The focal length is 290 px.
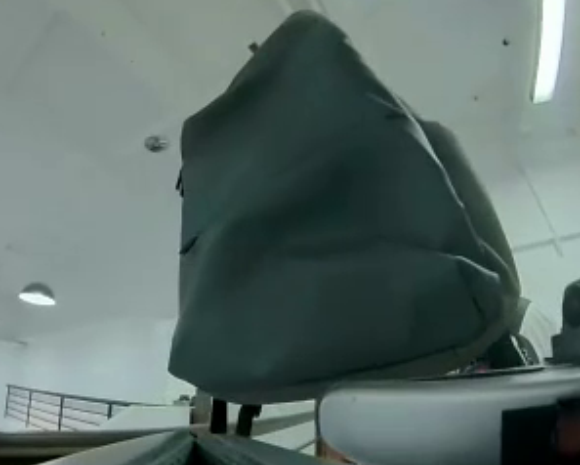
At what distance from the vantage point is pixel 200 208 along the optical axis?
27.5cm

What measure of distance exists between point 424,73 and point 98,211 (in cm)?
387.9

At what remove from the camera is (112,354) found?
389.2 centimetres

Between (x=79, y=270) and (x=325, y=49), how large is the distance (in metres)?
5.272

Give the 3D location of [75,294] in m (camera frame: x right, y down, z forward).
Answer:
(-3.908, 1.040, 4.376)

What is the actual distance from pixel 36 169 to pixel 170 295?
2.492 meters

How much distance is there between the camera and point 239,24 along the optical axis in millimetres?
2072

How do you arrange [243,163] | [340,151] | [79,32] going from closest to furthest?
[340,151]
[243,163]
[79,32]

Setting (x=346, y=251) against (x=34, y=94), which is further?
(x=34, y=94)

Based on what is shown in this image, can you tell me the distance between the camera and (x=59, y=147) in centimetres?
246.2

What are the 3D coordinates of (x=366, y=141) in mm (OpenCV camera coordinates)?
(59, -69, 236)

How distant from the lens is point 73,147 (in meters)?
2.520

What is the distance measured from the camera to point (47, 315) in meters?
4.448

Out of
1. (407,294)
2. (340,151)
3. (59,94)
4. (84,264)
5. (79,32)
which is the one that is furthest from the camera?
(84,264)

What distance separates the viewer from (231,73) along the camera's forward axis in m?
2.409

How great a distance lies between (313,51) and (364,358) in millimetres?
281

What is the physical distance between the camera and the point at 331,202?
0.219m

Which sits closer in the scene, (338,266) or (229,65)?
(338,266)

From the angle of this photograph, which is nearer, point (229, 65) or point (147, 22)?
point (147, 22)

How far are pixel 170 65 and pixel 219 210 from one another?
8.351 ft

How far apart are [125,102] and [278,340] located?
9.425 ft

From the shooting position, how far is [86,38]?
1800 mm

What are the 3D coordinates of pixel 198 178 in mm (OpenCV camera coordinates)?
(-92, -58, 300)
